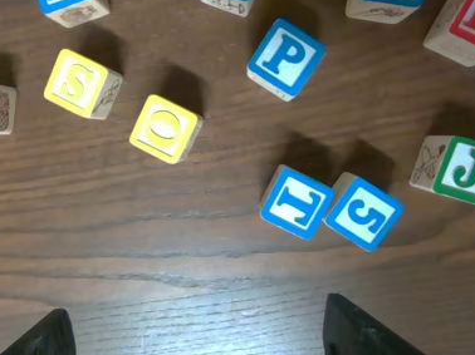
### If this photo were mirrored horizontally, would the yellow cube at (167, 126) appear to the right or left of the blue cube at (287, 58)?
right

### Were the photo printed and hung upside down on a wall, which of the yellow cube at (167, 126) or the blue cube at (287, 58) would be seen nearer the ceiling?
the yellow cube

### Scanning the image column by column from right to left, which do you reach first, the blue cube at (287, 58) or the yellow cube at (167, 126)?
the blue cube

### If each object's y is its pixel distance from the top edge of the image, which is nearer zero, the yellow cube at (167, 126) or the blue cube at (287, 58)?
the blue cube

